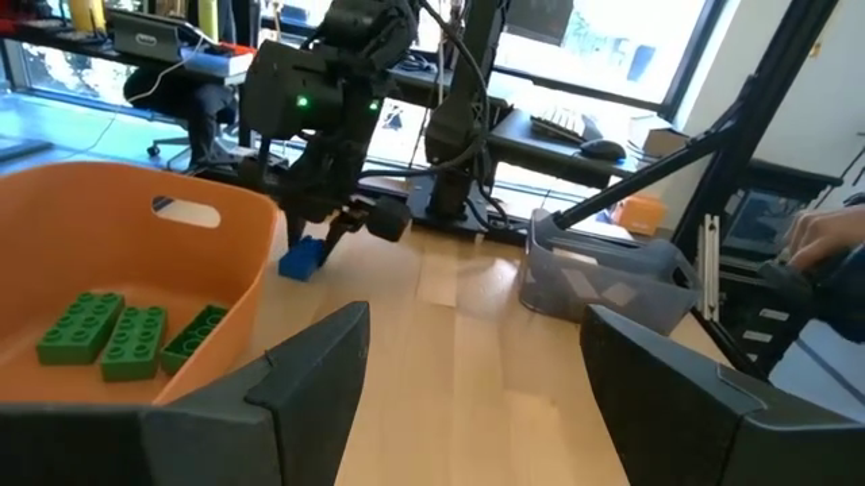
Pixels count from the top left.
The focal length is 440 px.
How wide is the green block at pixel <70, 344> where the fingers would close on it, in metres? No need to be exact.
0.04 metres
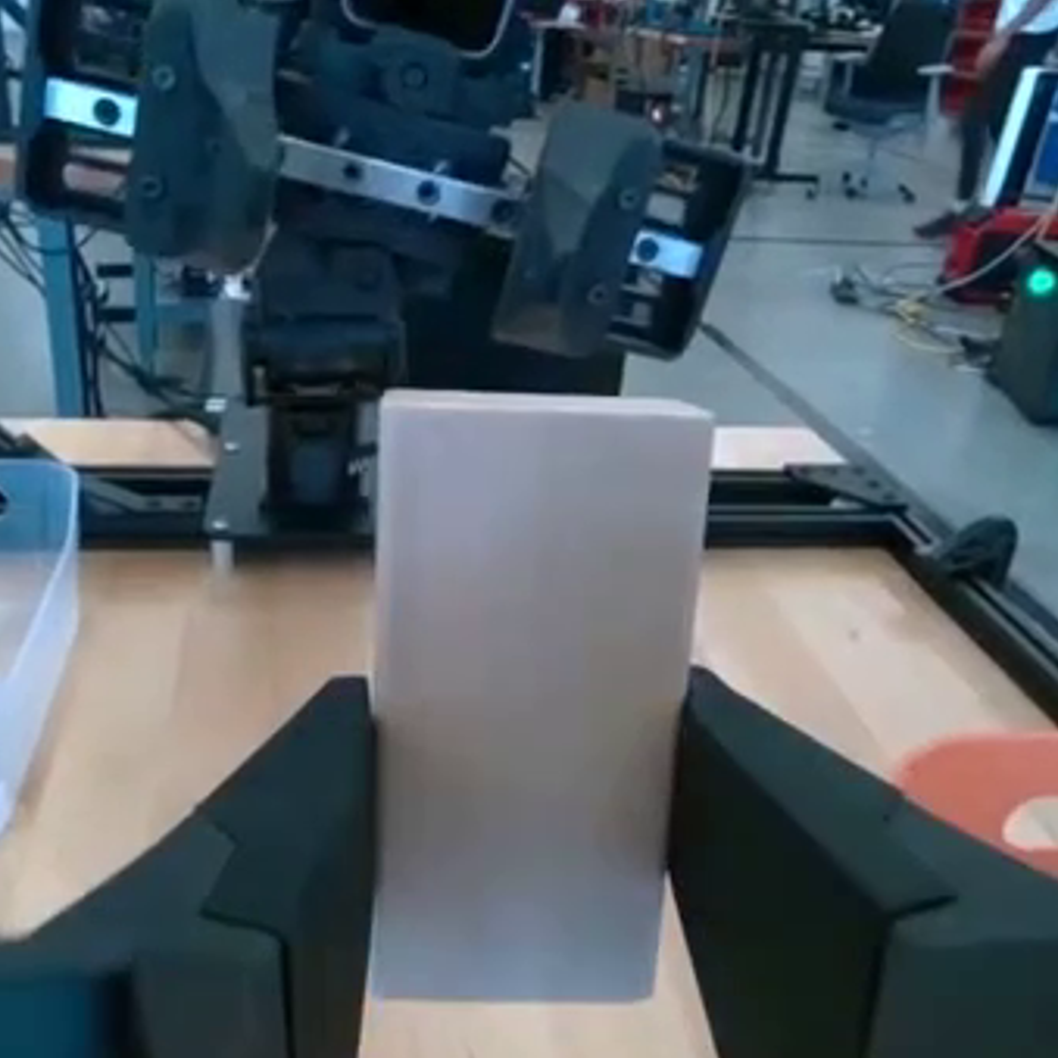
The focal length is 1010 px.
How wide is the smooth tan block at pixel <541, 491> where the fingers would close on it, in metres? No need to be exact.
0.03 metres
